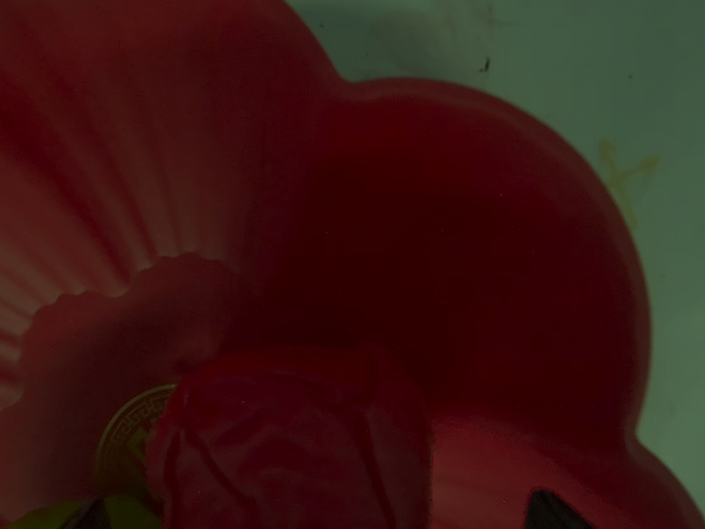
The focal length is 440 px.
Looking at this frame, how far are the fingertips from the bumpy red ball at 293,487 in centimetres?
My estimate: 1.5 cm.

